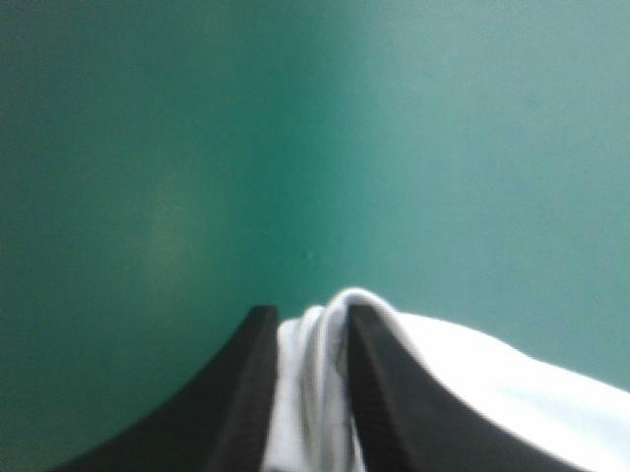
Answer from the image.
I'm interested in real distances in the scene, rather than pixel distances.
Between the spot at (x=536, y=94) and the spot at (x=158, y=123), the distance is 20.2 cm.
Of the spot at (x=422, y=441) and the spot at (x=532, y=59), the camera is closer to the spot at (x=422, y=441).
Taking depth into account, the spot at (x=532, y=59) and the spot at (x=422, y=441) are 26.2 cm apart.
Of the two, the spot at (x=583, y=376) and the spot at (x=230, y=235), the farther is the spot at (x=230, y=235).
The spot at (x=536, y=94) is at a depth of 26.0 cm.
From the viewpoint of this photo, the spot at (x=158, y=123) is 26.3 cm away.
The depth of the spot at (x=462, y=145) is 24.6 cm.
